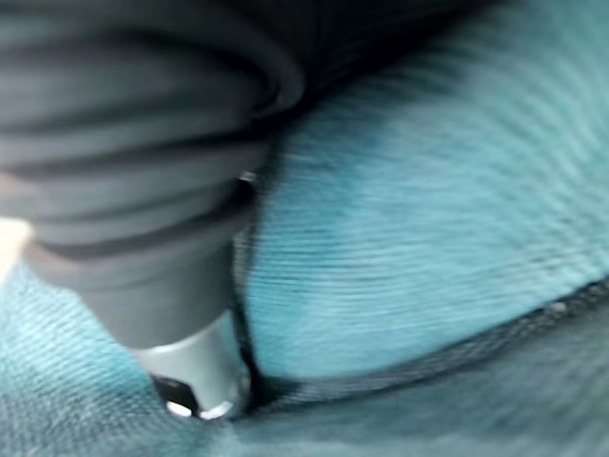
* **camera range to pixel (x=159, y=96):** 4.7 centimetres
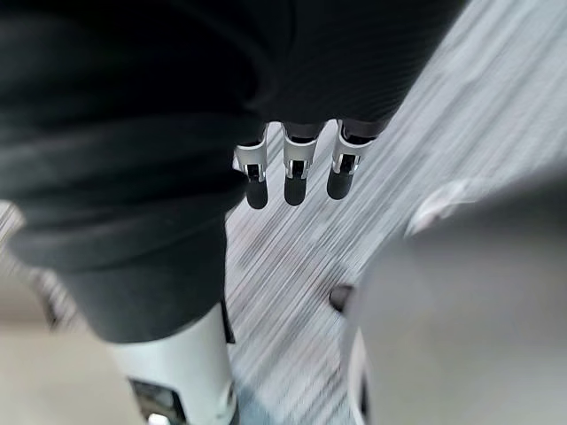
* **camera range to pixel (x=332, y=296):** 53.7 centimetres
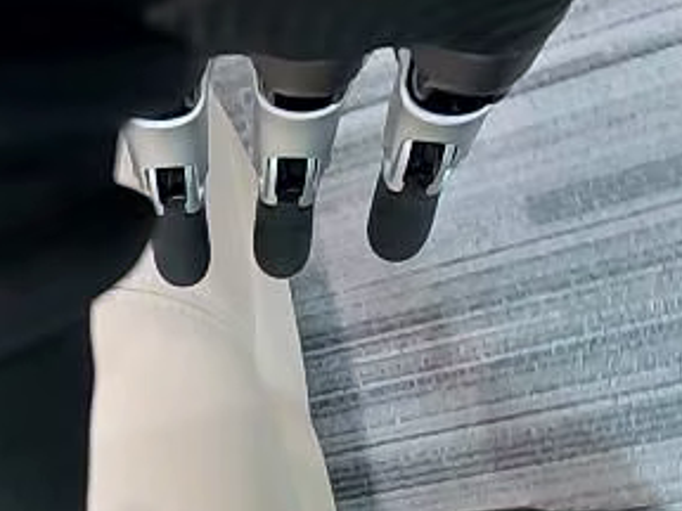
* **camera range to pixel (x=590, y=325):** 58.9 centimetres
